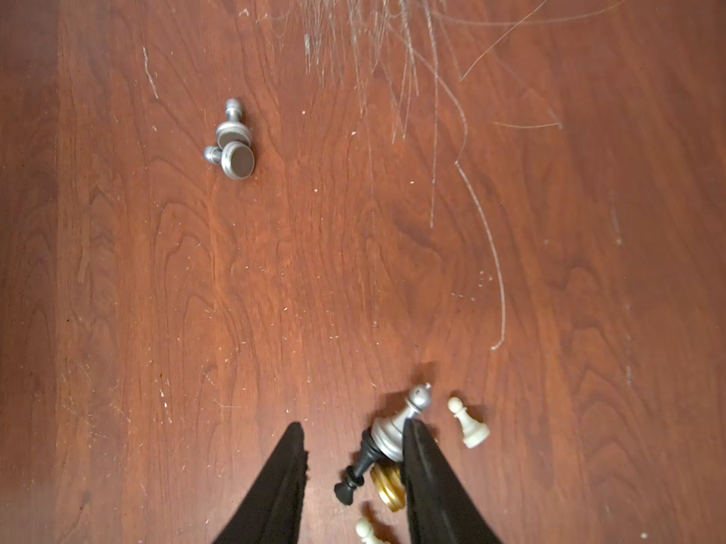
**Question:** what is distance of point (404, 122) to the camera
Measure in cm.
**Answer:** 20.9

**Question:** Estimate depth: point (598, 254). Measure in cm.
**Answer:** 18.1

**Question:** Estimate the true distance between point (718, 184) and point (516, 353). Measure in cm.
**Answer:** 14.4

**Question:** How far does the camera sit from point (516, 353) (cm)?
**Answer:** 18.2

**Question:** Give the depth of point (691, 195) relative to the camera. Measure in cm.
**Answer:** 17.7

**Question:** How far away from the viewer does point (424, 252) sit (cm)?
**Answer:** 19.8

**Question:** How far away from the viewer does point (718, 184) sit (cm)?
**Answer:** 17.5

